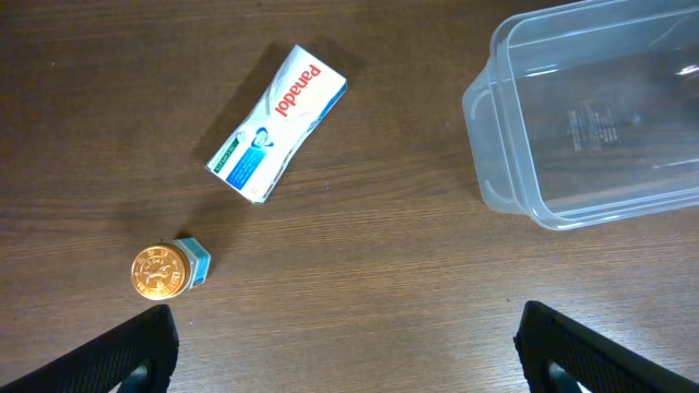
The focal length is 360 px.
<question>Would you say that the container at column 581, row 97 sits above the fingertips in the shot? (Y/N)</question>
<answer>Y.</answer>
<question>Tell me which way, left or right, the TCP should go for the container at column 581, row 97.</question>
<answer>Right, judging by the image.</answer>
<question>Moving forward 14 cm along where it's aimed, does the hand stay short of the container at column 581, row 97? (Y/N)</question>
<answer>Y.</answer>
